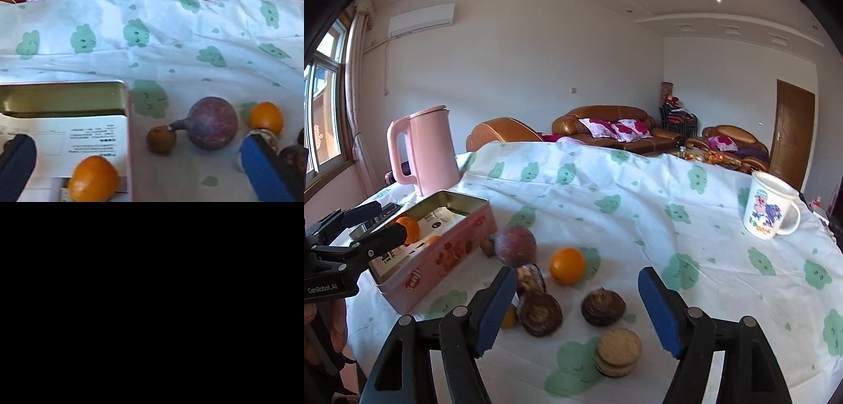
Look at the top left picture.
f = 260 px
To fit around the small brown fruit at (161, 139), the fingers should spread 27 millimetres.
